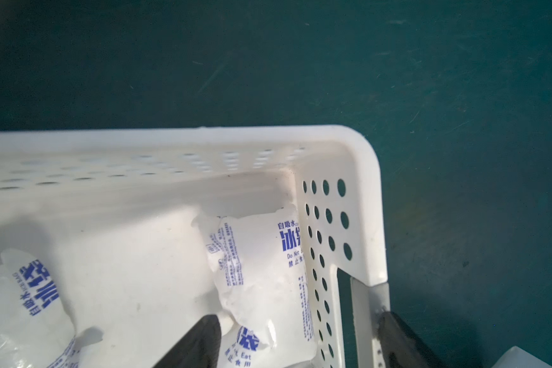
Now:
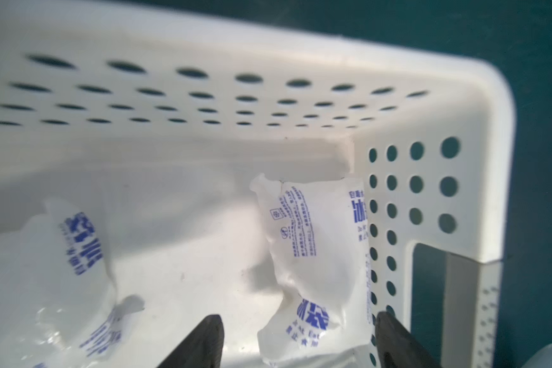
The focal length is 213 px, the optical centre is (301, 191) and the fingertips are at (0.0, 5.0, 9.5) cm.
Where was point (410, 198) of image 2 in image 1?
[327, 227]
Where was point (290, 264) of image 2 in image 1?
[225, 293]
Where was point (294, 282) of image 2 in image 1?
[230, 308]
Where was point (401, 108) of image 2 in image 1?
[301, 155]
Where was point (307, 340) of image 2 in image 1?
[240, 361]
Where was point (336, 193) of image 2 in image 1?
[265, 226]
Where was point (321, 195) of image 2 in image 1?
[250, 229]
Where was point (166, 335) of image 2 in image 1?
[125, 362]
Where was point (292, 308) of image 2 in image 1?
[235, 331]
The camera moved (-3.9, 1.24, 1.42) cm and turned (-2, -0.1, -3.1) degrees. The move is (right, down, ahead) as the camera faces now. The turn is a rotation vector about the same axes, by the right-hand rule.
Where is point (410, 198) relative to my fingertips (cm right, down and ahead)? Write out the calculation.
Same point in image 1: (327, 227)
Lens distortion: small
Corrected for the turn = (327, 227) rotated by (2, 0.1, 3.1) degrees = (325, 221)
Shift in x = 325 - 410 = -85 px
Pixels from centre = 325 - 301 = 24 px
Depth = (focal length * move right - pixels from centre * move ahead) / shift = (213 * (-3.9) - 24 * 1.42) / (-85) = (-830.7 - 34.08) / (-85) = -864.78 / (-85) = 10.2 cm
Right of the camera = (x - centre x) * depth / focal length = (410 - 301) * 10.2 / 213 = 5.2 cm
Down from the camera = (y - centre y) * depth / focal length = (198 - 191) * 10.2 / 213 = 0.3 cm
Offset = (right, down, depth) - fingertips = (5.2, 0.3, 10.2) - (0.0, 5.0, 9.5) = (5.2, -4.7, 0.7) cm
If I closed now, would that point be between the fingertips? no
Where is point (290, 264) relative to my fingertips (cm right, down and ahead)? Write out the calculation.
Same point in image 1: (225, 293)
Lens distortion: small
Corrected for the turn = (225, 293) rotated by (2, 0.1, 3.1) degrees = (221, 280)
Shift in x = 221 - 290 = -69 px
Pixels from centre = 221 - 301 = -80 px
Depth = (focal length * move right - pixels from centre * move ahead) / shift = (213 * (-3.9) - (-80) * 1.42) / (-69) = (-830.7 - (-113.6)) / (-69) = -717.1 / (-69) = 10.4 cm
Right of the camera ≈ -0.5 cm
Down from the camera ≈ 3.3 cm
Offset = (right, down, depth) - fingertips = (-0.5, 3.3, 10.4) - (0.0, 5.0, 9.5) = (-0.5, -1.7, 0.9) cm
If I closed now, would that point be between the fingertips? no
